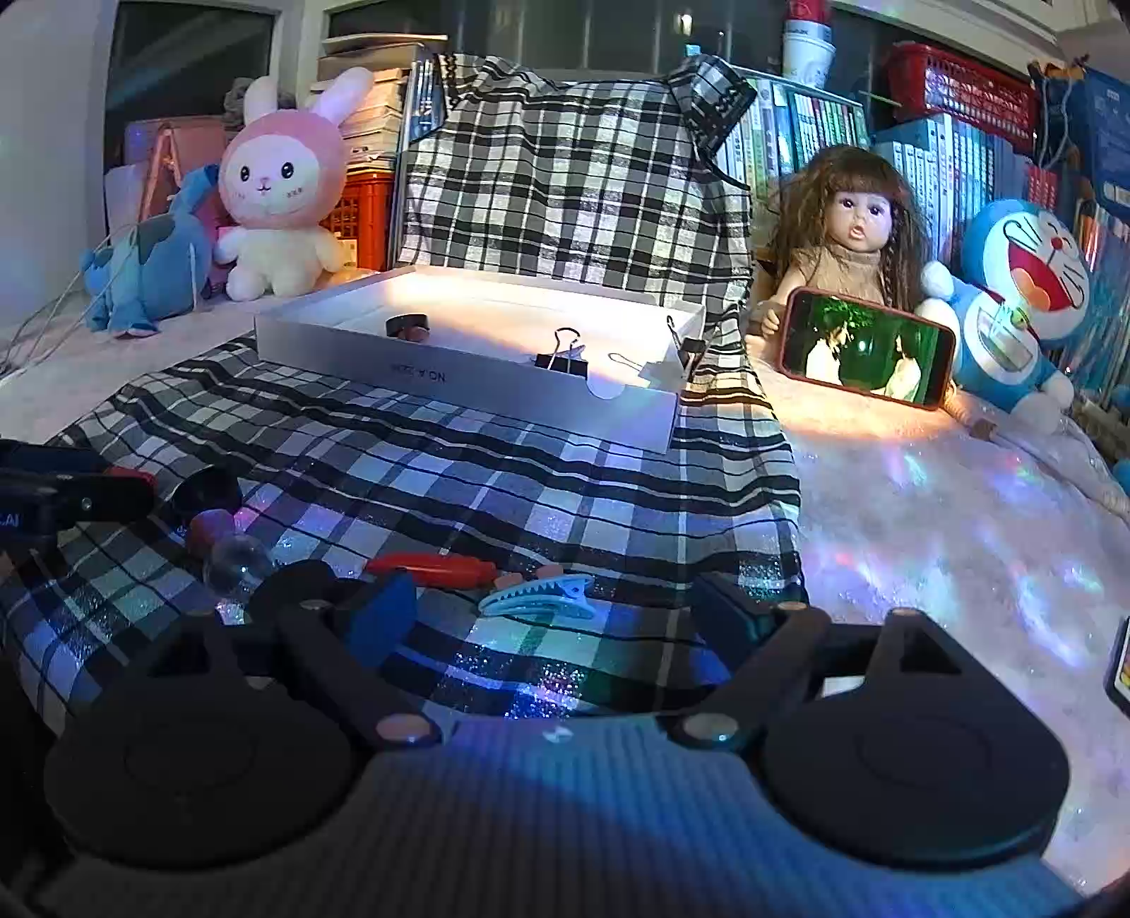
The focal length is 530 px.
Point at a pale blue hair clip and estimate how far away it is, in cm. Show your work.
Position in the image: (537, 597)
Edges: (486, 596), (586, 596)
Apparent size = 586 − 486 = 100 px
Actual size ≈ 3.4 cm
Depth = focal length × actual size / apparent size = 530 × 3.4 / 100 = 18.0 cm
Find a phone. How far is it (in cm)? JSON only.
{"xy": [867, 350], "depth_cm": 39.0}
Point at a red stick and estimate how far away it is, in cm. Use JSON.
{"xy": [431, 569], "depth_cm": 17.8}
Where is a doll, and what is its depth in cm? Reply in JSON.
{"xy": [848, 234], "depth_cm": 40.6}
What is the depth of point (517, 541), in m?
0.20
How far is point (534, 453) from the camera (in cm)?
26.0
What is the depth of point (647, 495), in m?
0.24
